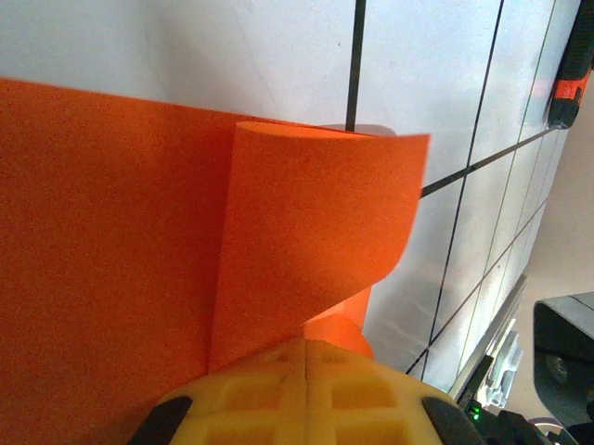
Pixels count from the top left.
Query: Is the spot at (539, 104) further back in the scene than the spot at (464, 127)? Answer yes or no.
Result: yes
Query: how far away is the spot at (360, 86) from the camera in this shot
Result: The camera is 3.4 inches from the spot at (360, 86).
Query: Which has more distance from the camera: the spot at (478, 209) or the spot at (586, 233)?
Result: The spot at (586, 233) is further away.
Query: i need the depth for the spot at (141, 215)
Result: The depth is 2.0 inches.
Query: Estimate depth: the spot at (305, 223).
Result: Close to 2.9 inches.
